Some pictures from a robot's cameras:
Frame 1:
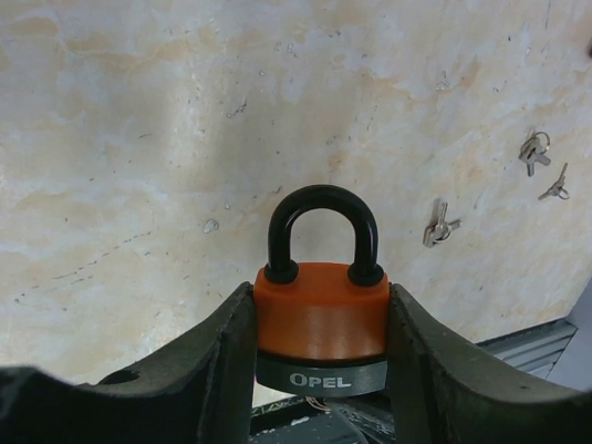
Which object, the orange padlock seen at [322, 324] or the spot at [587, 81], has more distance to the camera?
The spot at [587, 81]
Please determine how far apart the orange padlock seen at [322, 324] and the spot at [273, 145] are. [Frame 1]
133 mm
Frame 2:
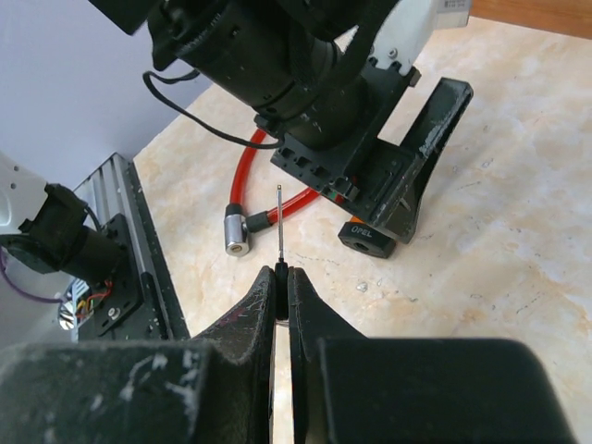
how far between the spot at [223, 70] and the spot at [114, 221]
457 mm
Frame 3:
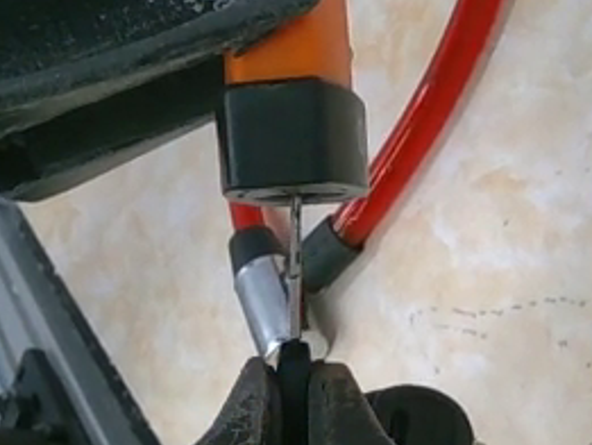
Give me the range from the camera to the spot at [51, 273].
568 mm
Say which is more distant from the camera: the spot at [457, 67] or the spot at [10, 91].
The spot at [457, 67]
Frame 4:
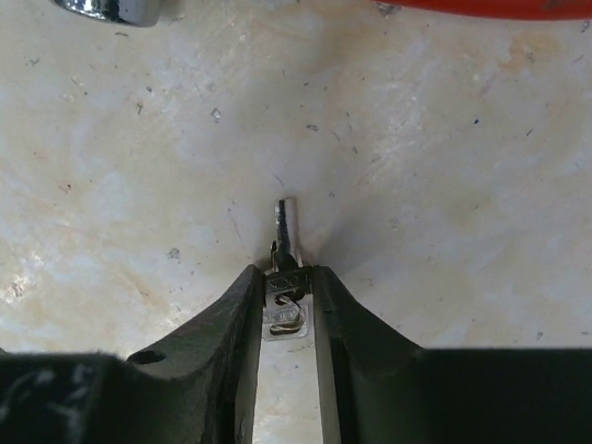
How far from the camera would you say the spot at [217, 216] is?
142 mm
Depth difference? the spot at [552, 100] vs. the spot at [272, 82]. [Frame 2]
120 mm
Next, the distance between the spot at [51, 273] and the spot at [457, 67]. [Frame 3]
358 mm
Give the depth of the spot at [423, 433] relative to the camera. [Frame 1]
84 mm
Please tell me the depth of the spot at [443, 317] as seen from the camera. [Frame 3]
279 mm
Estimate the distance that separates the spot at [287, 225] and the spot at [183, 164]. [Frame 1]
112 mm
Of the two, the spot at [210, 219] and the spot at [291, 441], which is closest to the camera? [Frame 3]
The spot at [291, 441]
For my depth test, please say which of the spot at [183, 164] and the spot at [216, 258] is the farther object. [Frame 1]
The spot at [216, 258]
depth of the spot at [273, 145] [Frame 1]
238 mm
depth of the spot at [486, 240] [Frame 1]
397 mm
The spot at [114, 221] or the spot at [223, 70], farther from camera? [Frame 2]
The spot at [114, 221]
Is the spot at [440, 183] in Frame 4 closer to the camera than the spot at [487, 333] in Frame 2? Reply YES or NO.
YES
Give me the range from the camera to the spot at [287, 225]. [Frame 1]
124 mm
